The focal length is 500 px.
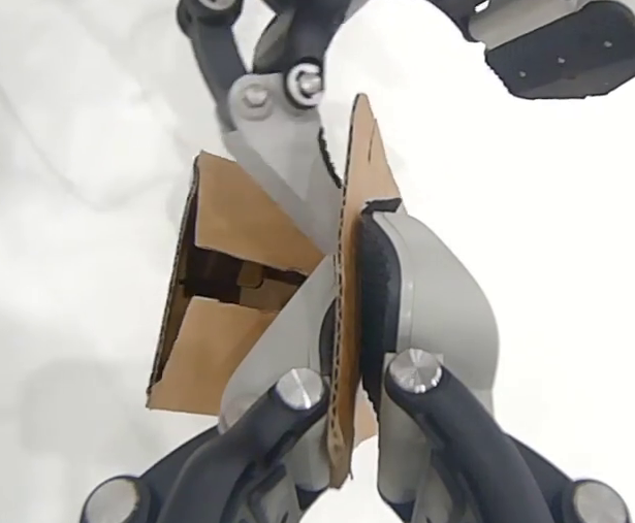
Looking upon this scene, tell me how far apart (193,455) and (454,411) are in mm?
41

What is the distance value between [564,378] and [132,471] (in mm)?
241

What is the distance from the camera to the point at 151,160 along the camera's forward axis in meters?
0.258

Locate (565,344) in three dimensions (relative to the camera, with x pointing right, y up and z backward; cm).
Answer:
(14.9, -5.2, -29.3)

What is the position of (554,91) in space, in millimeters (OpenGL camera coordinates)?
(85, 63, -174)

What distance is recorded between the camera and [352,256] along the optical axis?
0.340 ft

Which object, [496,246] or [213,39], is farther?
[496,246]

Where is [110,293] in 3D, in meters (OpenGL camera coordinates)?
(-0.100, -0.016, -0.246)

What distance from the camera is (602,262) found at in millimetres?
307

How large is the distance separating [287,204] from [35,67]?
199 millimetres

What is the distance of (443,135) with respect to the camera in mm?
295

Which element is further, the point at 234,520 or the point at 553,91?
the point at 553,91

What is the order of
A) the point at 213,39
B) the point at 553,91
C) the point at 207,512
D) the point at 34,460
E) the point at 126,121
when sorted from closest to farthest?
the point at 207,512
the point at 213,39
the point at 553,91
the point at 34,460
the point at 126,121

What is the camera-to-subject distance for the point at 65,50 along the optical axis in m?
0.257

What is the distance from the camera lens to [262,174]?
12.5 centimetres

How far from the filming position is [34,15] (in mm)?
257

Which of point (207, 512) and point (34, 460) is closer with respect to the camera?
point (207, 512)

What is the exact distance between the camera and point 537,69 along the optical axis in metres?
0.167

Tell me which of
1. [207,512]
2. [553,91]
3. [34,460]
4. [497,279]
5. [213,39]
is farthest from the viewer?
[497,279]

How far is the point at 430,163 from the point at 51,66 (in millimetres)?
204

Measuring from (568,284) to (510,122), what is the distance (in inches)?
4.34

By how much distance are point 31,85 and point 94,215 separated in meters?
0.072

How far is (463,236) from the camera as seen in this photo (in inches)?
11.36
